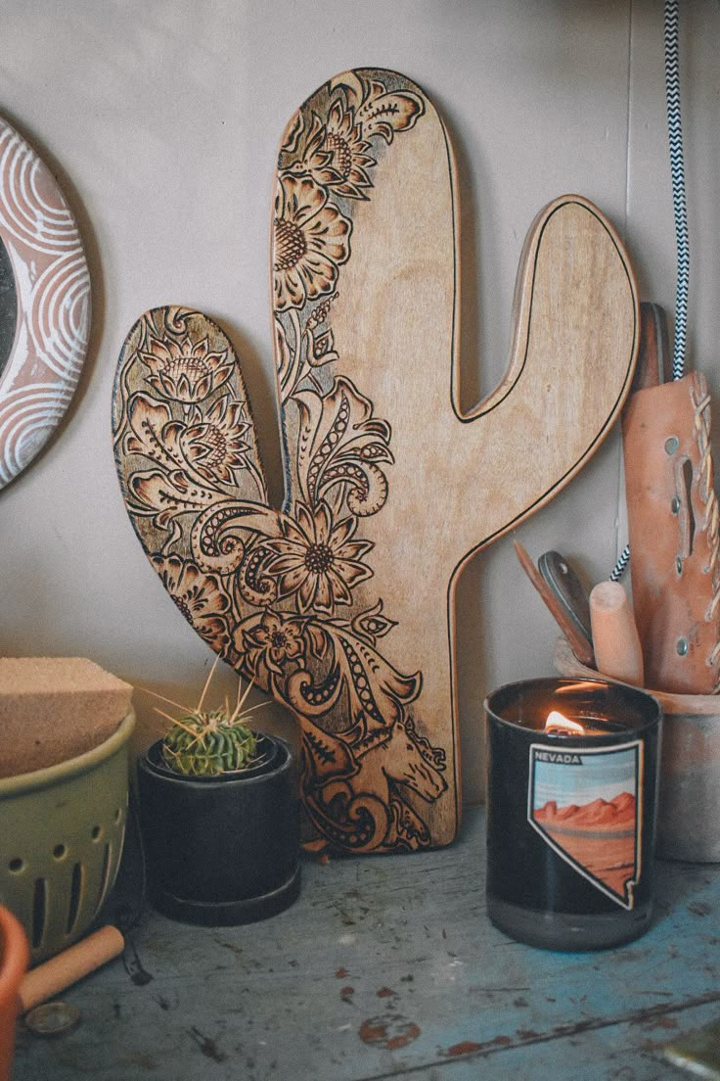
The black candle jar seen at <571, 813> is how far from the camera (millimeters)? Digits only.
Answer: 625
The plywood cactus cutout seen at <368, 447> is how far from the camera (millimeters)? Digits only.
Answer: 723
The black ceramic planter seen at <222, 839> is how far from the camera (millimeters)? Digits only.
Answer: 642
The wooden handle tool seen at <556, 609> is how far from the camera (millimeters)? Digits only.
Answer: 739
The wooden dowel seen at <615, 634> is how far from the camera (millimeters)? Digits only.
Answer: 696
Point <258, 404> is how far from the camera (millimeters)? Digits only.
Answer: 728
